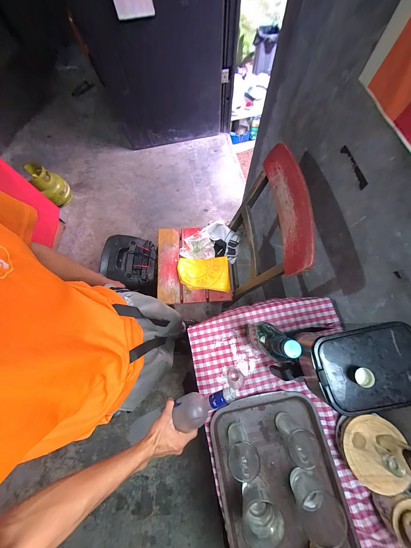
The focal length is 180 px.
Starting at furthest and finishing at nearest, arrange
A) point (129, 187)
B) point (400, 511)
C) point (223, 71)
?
1. point (129, 187)
2. point (223, 71)
3. point (400, 511)

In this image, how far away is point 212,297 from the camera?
0.901m

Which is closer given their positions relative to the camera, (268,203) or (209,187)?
(268,203)

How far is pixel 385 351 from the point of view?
1.093 ft

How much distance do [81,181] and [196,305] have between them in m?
1.484

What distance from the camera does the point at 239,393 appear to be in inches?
21.26

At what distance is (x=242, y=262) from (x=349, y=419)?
1.037 metres

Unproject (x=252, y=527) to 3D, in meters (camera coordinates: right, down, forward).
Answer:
(0.110, 0.594, 0.432)

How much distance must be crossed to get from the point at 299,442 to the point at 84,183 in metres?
2.119

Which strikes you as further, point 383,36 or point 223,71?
point 223,71

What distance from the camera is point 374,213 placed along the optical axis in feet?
1.390

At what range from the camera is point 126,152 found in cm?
169.9

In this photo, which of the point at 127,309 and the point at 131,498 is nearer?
the point at 127,309

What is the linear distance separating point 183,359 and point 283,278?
32.24 inches

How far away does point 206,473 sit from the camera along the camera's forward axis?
1.012 metres

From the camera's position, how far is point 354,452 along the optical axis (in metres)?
0.454

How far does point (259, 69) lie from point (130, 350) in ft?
9.159

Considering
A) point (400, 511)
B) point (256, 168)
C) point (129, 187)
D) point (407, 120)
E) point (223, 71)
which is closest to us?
point (407, 120)

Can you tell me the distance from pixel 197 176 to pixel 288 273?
1.336 meters

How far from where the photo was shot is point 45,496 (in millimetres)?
288

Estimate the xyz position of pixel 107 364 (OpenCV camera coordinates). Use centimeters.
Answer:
(-18.3, 17.0, 34.6)

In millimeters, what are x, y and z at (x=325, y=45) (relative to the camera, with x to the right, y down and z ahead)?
(274, -524, 422)

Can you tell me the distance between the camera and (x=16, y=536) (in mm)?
244
